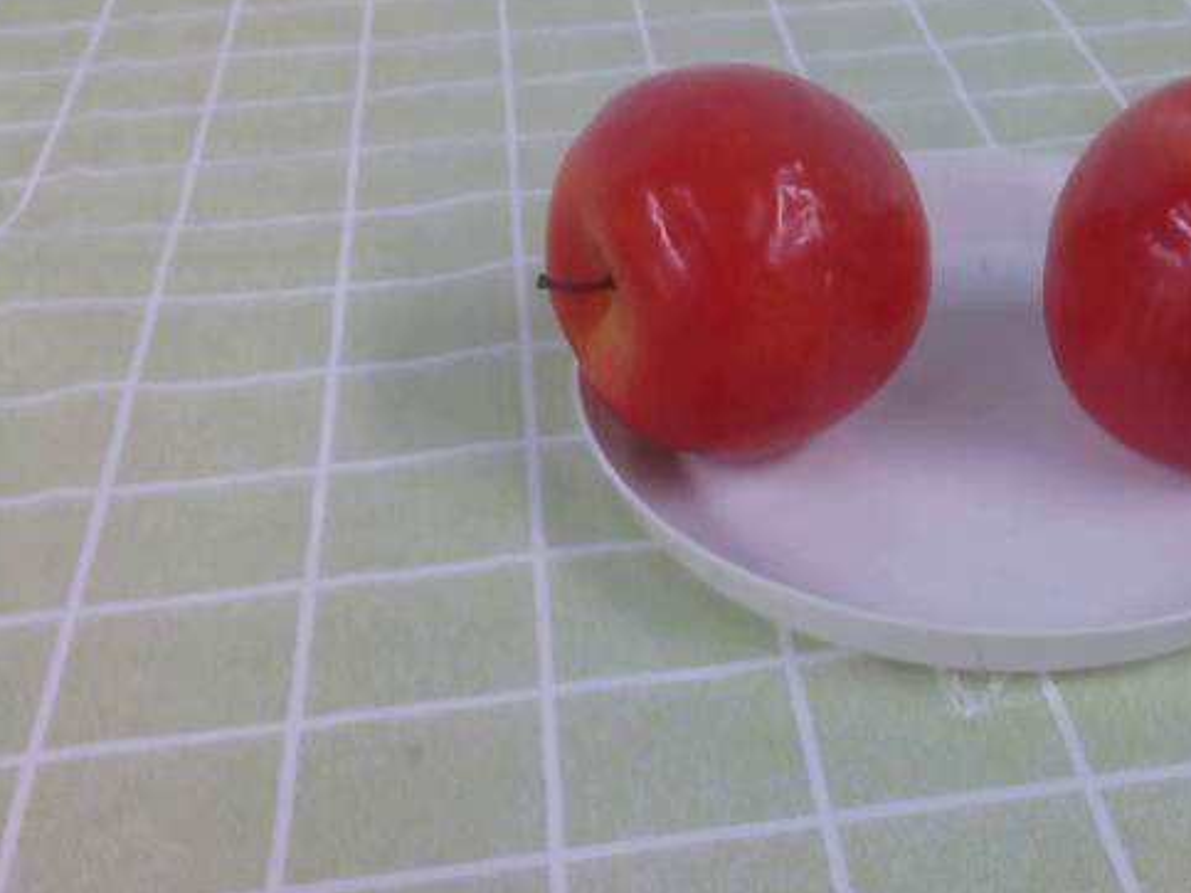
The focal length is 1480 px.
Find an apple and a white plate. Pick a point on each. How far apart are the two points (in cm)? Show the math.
Apple: at (738, 270), depth ≈ 28.1 cm
White plate: at (962, 529), depth ≈ 31.8 cm
Offset across the image ≈ 6.8 cm
Depth offset = 31.8 - 28.1 = 3.7 cm
Distance = √(offset across the image² + depth offset²) = √(6.8² + 3.7²) = 7.7 cm
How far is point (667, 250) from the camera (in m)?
0.28
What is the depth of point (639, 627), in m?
0.30
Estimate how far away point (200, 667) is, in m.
0.30
